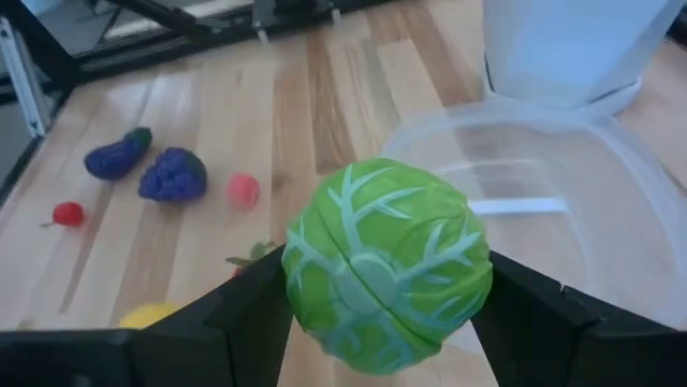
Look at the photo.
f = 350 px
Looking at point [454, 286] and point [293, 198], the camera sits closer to point [454, 286].
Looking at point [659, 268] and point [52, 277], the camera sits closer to point [659, 268].
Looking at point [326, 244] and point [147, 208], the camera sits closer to point [326, 244].
